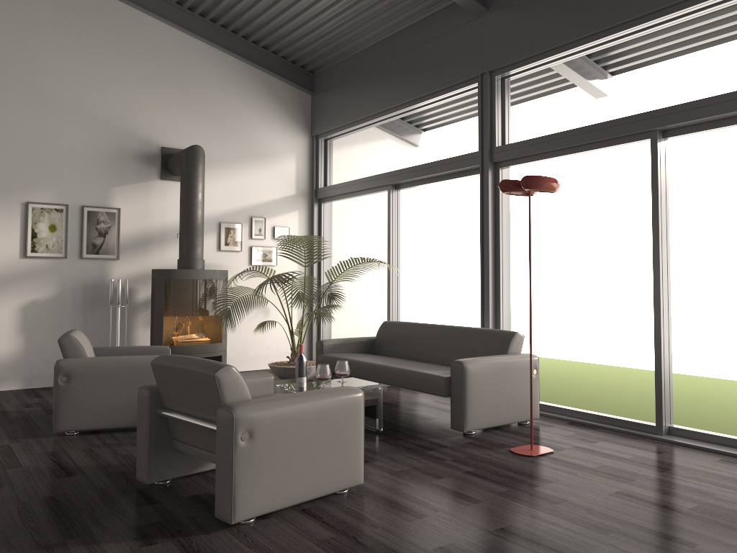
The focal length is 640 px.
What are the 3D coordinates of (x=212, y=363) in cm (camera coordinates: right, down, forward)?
(-74, 53, 304)

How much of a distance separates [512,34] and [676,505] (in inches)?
161

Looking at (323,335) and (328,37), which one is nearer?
(328,37)

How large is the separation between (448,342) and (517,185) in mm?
1888

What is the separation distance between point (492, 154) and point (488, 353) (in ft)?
6.16

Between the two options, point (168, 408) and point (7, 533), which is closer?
point (7, 533)

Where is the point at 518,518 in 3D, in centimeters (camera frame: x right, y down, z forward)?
(70, 124, 298)

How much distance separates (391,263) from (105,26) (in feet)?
13.7

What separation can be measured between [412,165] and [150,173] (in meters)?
3.93

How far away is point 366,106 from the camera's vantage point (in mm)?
7556

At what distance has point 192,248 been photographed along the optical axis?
22.8ft

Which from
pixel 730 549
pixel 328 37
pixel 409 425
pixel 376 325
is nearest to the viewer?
pixel 730 549

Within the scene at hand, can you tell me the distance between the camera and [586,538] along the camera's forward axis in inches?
108

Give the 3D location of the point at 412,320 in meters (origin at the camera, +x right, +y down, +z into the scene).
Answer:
(0.65, 1.02, 9.51)

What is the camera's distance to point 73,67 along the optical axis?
6.93 m

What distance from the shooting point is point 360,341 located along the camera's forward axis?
21.0ft

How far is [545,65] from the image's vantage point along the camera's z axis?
221 inches

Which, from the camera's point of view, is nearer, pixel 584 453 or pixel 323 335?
pixel 584 453

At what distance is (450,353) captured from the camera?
556 centimetres

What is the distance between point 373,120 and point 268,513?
5.39 meters

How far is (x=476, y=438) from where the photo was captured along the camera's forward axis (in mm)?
4503

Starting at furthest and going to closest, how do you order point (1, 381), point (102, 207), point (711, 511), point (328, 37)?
point (328, 37) → point (102, 207) → point (1, 381) → point (711, 511)

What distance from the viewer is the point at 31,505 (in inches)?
123
